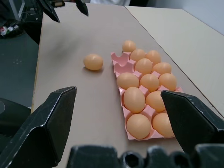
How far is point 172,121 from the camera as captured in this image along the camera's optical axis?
8.8cm

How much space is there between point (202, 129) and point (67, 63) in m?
0.333

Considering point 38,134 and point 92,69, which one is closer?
point 38,134

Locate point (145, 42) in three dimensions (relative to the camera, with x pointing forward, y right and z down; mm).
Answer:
(481, 121, -142)

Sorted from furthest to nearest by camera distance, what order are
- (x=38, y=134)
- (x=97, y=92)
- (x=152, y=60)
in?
(x=152, y=60) > (x=97, y=92) > (x=38, y=134)

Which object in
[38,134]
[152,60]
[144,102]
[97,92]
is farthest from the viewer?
[152,60]

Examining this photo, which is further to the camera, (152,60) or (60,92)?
(152,60)

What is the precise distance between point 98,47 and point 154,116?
266 mm

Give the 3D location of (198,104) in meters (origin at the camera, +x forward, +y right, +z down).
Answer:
(0.068, 0.044, 0.010)

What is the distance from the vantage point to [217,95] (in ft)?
1.109

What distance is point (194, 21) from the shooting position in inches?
28.25

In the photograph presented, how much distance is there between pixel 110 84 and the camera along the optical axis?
1.046 feet

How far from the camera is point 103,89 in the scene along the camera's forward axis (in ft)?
1.005

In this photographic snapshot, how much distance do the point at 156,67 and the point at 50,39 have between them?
318 millimetres

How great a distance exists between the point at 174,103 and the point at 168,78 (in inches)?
8.64

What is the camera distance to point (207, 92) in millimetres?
340

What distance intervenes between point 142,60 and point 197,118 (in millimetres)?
265

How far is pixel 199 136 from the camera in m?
0.065

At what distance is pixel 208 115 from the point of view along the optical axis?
0.203 feet

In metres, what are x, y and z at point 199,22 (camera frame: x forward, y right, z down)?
(0.720, 0.466, -0.318)

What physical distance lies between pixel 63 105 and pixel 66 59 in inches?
12.06

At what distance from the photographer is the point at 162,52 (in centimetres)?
44.8

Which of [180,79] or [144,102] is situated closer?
[144,102]
